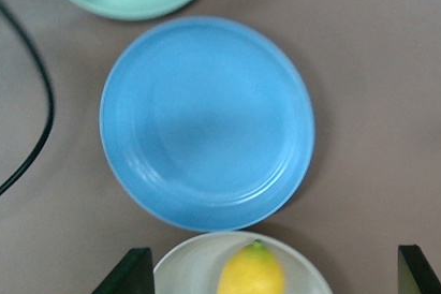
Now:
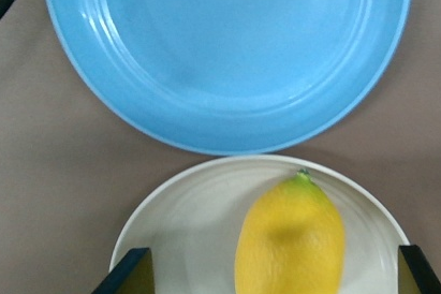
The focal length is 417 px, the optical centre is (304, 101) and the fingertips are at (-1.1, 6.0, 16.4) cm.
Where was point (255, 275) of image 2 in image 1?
out of view
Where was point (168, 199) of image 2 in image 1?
[174, 259]
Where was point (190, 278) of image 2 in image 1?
out of view
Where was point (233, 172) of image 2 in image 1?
[213, 241]
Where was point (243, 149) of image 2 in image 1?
[218, 228]
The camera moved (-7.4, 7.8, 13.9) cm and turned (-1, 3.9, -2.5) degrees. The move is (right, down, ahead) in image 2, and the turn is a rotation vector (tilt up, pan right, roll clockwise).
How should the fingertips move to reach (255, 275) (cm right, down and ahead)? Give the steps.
Match in image 1: out of view, so can't triangulate
Depth ≈ 21.6 cm
Right of the camera = (x − centre x) × depth / focal length = (255 − 304) × 21.6 / 417 = -2.5 cm
Down from the camera = (y − centre y) × depth / focal length = (275 − 101) × 21.6 / 417 = 9.0 cm
Offset = (right, down, depth) − fingertips = (-2.5, 9.0, 21.6) − (-1.1, 6.0, 16.4) = (-1.4, 3.0, 5.2) cm
Would closing now pinch that exact spot? no
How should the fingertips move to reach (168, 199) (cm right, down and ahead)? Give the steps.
Match in image 1: (174, 259)
Lens distortion: small
Corrected for the turn = (174, 259) rotated by (1, -3.9, 2.5) degrees = (136, 248)
Parallax in y = 248 − 199 = 49 px
Pixels from centre = 248 − 101 = 147 px
Depth = (focal length × move down − pixels from centre × move ahead) / parallax = (417 × 7.8 − 147 × 13.9) / 49 = (3252.6 − 2043.3) / 49 = 1209.3 / 49 = 24.7 cm
Right of the camera = (x − centre x) × depth / focal length = (168 − 304) × 24.7 / 417 = -8.1 cm
Down from the camera = (y − centre y) × depth / focal length = (199 − 101) × 24.7 / 417 = 5.8 cm
Offset = (right, down, depth) − fingertips = (-8.1, 5.8, 24.7) − (-1.1, 6.0, 16.4) = (-7.0, -0.2, 8.3) cm
Would closing now pinch that exact spot? no
